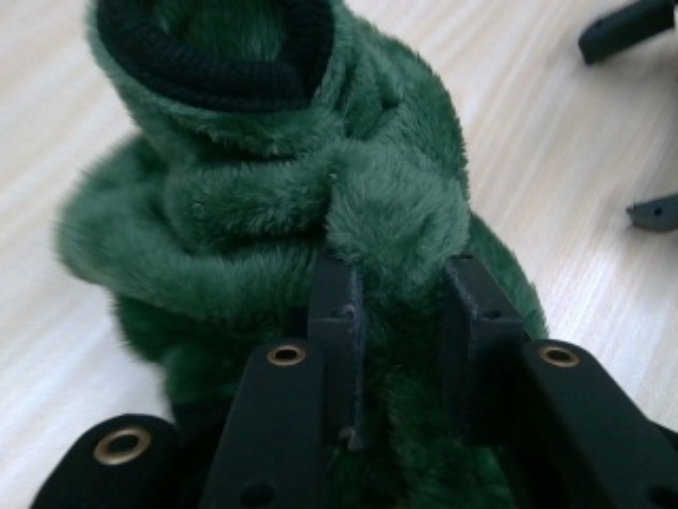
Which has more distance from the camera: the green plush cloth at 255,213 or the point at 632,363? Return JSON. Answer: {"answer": "point at 632,363"}
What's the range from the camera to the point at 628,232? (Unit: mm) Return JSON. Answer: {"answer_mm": 205}
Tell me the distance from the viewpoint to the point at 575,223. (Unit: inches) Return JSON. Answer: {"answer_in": 8.1}
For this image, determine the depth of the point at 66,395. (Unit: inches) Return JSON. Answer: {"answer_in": 6.6}
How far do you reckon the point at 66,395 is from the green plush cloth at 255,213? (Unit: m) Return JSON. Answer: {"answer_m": 0.122}
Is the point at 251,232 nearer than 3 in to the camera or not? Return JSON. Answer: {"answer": false}
